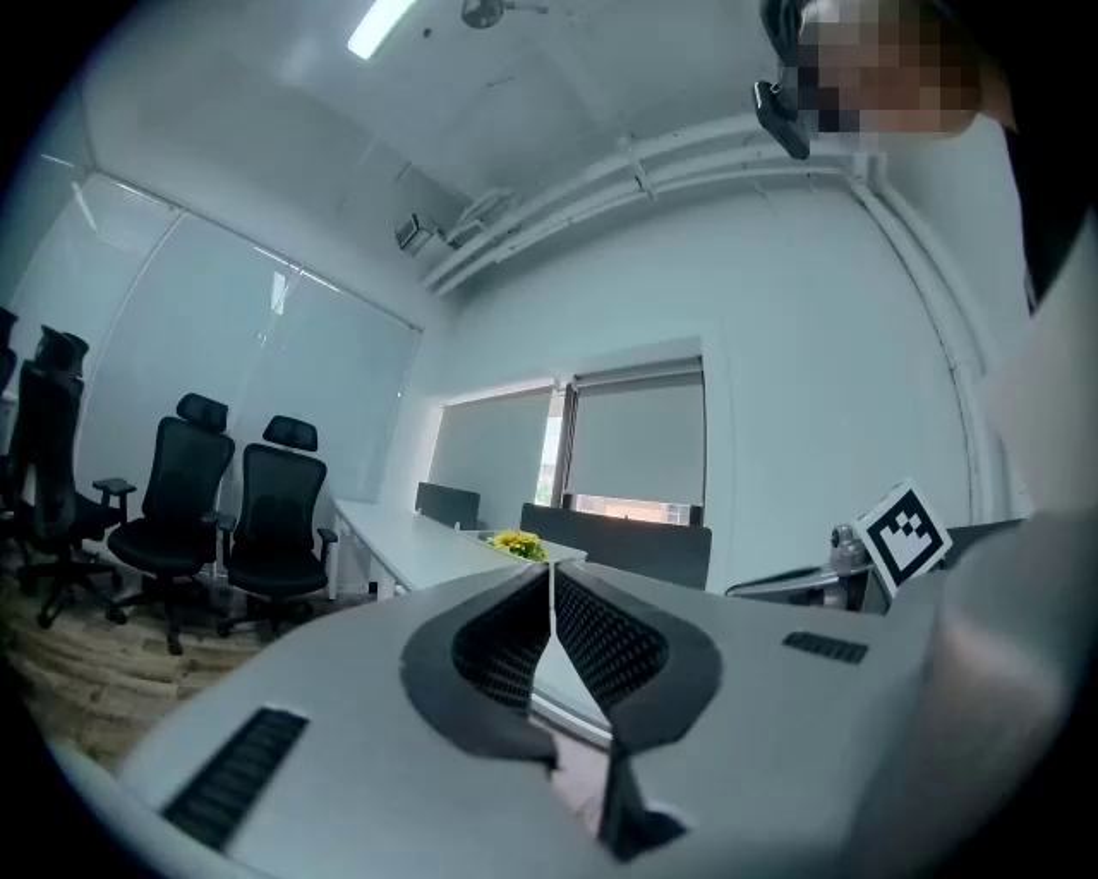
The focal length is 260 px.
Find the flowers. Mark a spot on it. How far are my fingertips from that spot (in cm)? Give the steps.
Where the fingertips would meet: at (565, 557), depth ≈ 11.0 cm
Flowers: at (517, 546), depth ≈ 73.4 cm
Ahead = object depth - fingertip depth = 73.4 - 11.0 = 62.4 cm
Right of the fingertips ≈ -9.9 cm
Down from the fingertips ≈ 26.9 cm
Total distance = √(ahead² + right² + down²) = √(62.4² + (-9.9)² + 26.9²) = 68.7 cm
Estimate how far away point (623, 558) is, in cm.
83.7
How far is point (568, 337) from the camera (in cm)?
139.6
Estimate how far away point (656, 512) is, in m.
1.157
